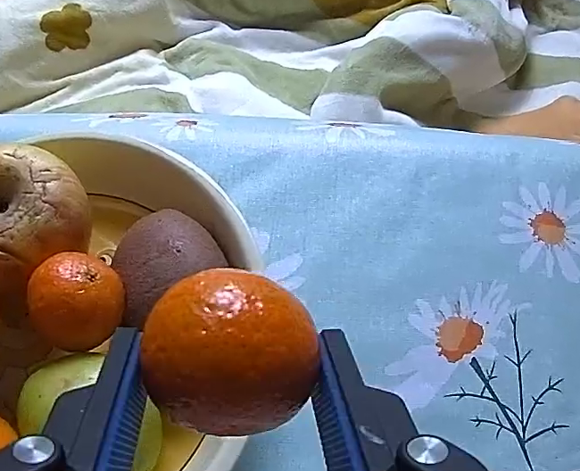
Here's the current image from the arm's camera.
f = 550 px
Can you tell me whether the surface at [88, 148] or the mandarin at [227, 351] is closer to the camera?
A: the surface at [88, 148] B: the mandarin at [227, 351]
B
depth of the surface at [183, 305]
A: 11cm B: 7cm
A
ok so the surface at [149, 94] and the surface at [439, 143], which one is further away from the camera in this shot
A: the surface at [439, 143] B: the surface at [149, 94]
B
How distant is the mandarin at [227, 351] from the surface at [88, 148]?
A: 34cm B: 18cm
B
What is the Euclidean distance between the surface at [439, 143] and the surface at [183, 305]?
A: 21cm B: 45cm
A
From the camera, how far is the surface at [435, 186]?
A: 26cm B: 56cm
A
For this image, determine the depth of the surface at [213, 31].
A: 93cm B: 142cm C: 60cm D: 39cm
C
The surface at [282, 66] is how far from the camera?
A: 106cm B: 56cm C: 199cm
B
